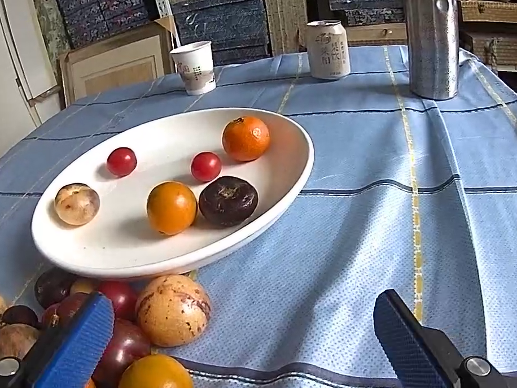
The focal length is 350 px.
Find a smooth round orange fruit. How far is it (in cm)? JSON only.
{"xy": [156, 386], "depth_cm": 13.8}
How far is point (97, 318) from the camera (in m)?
0.102
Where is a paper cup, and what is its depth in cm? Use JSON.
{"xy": [193, 62], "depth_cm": 54.7}
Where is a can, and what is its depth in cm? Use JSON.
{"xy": [325, 36], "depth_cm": 46.6}
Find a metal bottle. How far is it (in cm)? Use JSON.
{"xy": [432, 26], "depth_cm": 34.6}
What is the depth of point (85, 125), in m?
0.594
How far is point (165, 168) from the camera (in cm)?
35.8
